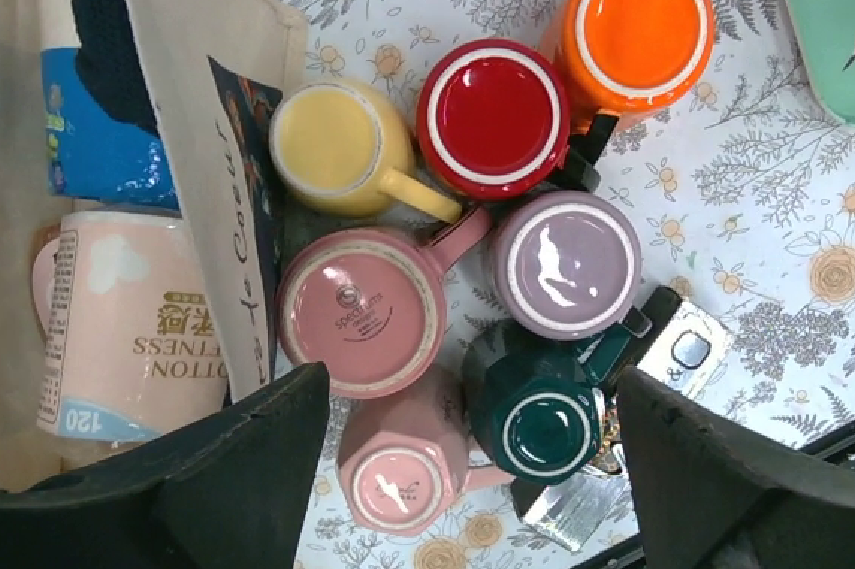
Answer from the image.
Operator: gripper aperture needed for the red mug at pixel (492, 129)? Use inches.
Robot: 3.2
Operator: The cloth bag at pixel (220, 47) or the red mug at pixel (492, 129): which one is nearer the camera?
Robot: cloth bag
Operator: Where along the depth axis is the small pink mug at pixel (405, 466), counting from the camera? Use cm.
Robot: 30.6
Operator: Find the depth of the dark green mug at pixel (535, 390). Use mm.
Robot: 302
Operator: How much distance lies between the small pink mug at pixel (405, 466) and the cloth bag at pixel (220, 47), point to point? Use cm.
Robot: 21.9
